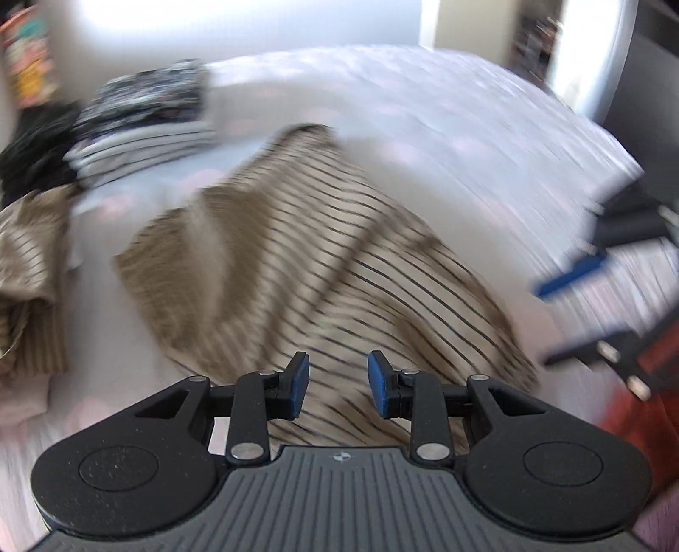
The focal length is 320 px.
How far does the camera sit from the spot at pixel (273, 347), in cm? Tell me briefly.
From the viewpoint of this photo, the spot at pixel (273, 347) is 24.6 cm away.
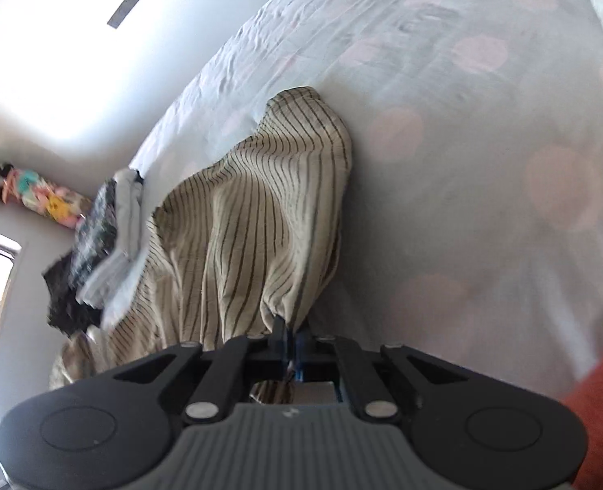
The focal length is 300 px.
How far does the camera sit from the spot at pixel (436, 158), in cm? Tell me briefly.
From the viewpoint of this photo, the spot at pixel (436, 158) is 24.9 cm away.
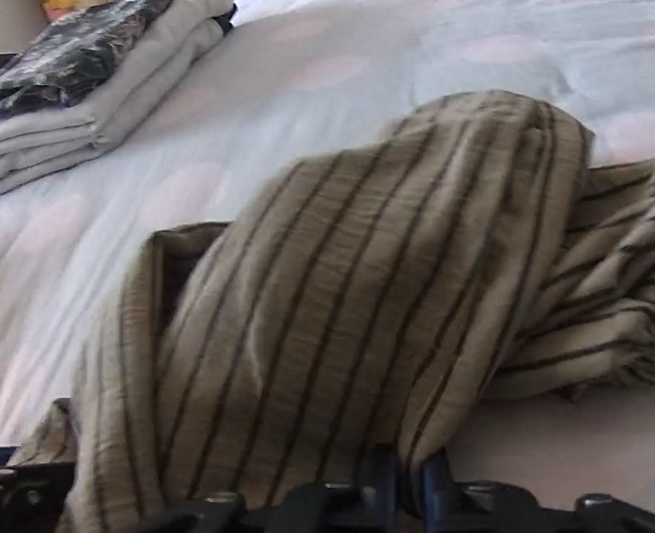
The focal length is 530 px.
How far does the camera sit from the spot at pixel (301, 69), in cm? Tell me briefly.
From the viewpoint of this photo, the spot at pixel (301, 69) is 48.2 cm away.
